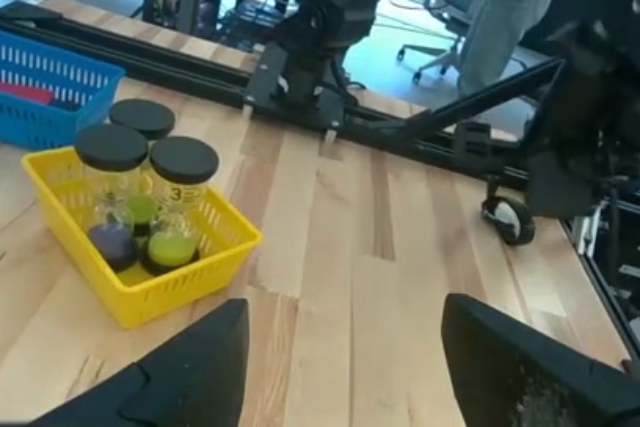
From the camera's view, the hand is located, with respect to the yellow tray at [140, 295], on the right.
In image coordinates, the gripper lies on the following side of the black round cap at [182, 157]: right.
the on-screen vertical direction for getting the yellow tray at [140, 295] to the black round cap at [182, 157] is up
